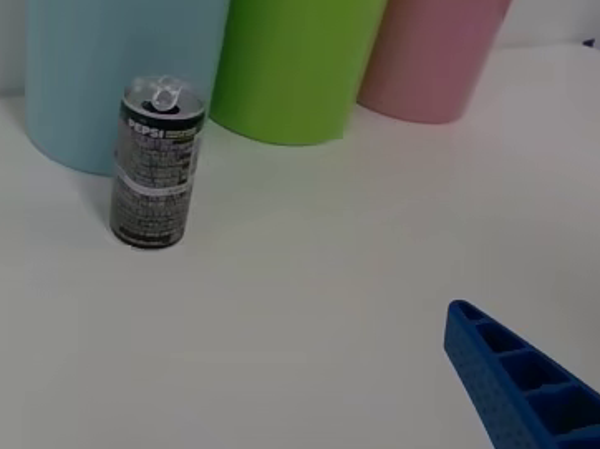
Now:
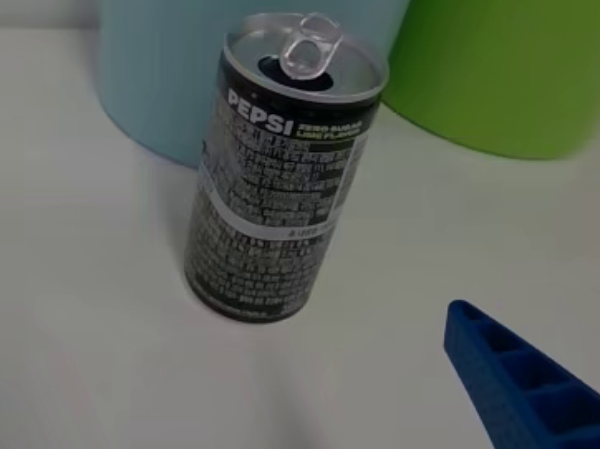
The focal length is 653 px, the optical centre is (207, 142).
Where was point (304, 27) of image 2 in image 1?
[161, 83]
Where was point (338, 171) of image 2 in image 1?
[189, 153]
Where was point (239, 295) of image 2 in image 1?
[145, 233]
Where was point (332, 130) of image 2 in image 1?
[182, 132]
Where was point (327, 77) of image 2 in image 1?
[176, 107]
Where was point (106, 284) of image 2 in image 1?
[68, 241]
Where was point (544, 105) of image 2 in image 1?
[308, 110]
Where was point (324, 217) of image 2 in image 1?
[185, 180]
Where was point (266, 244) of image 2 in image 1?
[157, 199]
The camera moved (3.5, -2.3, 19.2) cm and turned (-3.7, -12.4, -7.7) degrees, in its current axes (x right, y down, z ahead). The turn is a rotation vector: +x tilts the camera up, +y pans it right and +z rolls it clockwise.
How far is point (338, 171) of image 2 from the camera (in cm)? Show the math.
Match in image 1: (189, 153)
Lens distortion: small
Corrected for the turn = (189, 153) rotated by (3.7, 12.4, 7.7) degrees = (333, 118)
Parallax in y = 118 - 171 = -53 px
Pixels from centre = 118 - 142 = -24 px
Depth = (focal length * move down - pixels from centre * move ahead) / parallax = (653 * (-2.3) - (-24) * 19.2) / (-53) = (-1501.9 - (-460.8)) / (-53) = -1041.1 / (-53) = 19.6 cm
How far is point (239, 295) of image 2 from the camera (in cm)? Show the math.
Match in image 1: (145, 233)
Lens distortion: small
Corrected for the turn = (145, 233) rotated by (3.7, 12.4, 7.7) degrees = (278, 191)
Parallax in y = 191 - 295 = -104 px
Pixels from centre = 191 - 142 = 49 px
Depth = (focal length * move down - pixels from centre * move ahead) / parallax = (653 * (-2.3) - 49 * 19.2) / (-104) = (-1501.9 - 940.8) / (-104) = -2442.7 / (-104) = 23.5 cm
